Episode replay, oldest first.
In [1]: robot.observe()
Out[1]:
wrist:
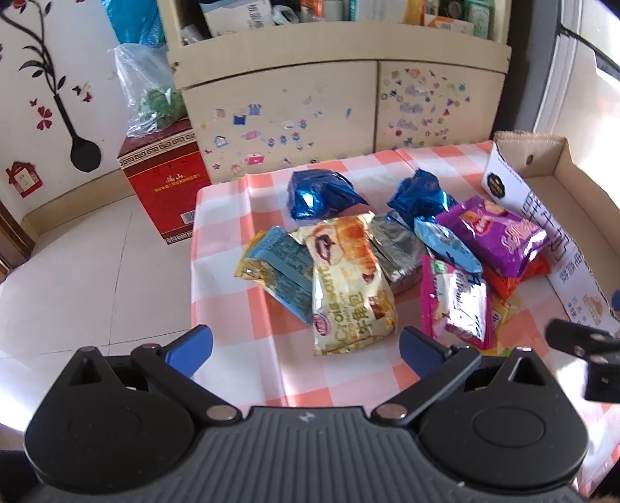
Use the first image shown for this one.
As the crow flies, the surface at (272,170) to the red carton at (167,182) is 303 millimeters.
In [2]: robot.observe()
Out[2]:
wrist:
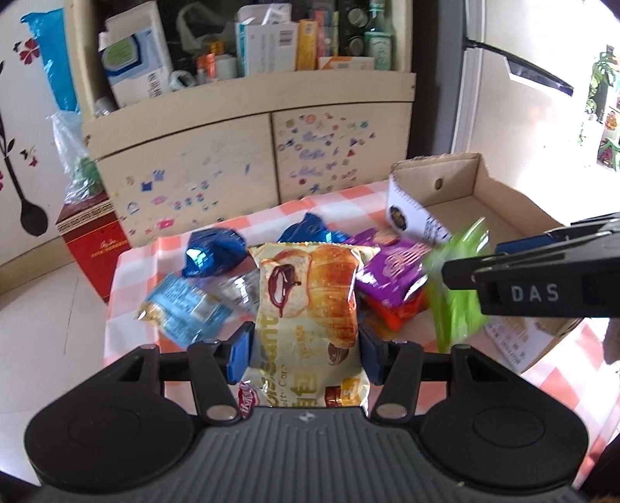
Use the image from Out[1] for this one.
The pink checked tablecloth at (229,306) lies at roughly 272 millimeters from the camera.
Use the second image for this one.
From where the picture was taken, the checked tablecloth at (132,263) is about 377 millimeters away.
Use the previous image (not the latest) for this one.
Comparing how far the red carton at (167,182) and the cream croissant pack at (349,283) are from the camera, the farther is the red carton.
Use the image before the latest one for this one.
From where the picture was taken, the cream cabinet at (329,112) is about 375 millimeters away.
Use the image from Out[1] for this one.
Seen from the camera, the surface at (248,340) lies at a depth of 248 millimeters.
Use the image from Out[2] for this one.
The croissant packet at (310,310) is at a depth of 134 millimeters.
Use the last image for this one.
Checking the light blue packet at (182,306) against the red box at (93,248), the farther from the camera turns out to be the red box.
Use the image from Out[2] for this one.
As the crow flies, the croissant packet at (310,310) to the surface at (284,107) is 349 millimeters.
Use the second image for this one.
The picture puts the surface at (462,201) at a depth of 424 millimeters.
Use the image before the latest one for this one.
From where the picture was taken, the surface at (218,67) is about 289 millimeters away.
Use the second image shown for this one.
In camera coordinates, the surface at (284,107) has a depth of 380 millimeters.
